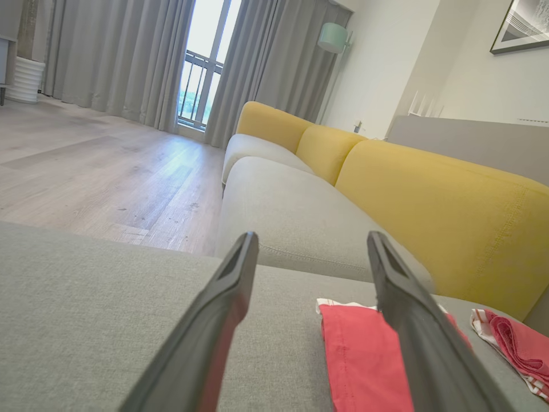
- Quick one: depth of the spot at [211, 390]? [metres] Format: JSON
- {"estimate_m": 0.06}
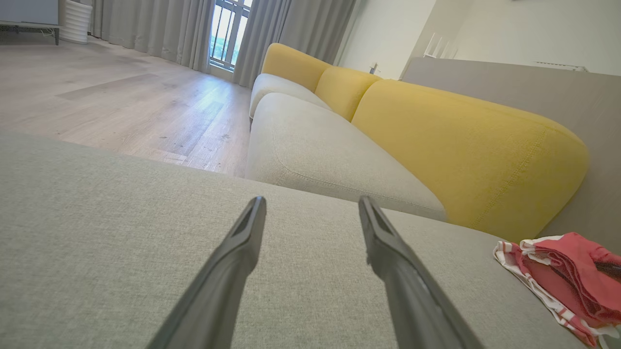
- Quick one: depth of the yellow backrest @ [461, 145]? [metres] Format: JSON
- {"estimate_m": 0.77}
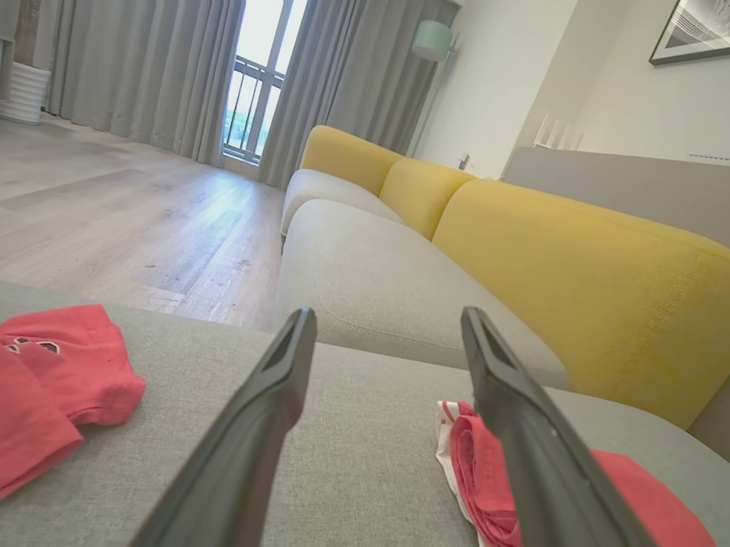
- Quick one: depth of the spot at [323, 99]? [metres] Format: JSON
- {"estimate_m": 3.41}
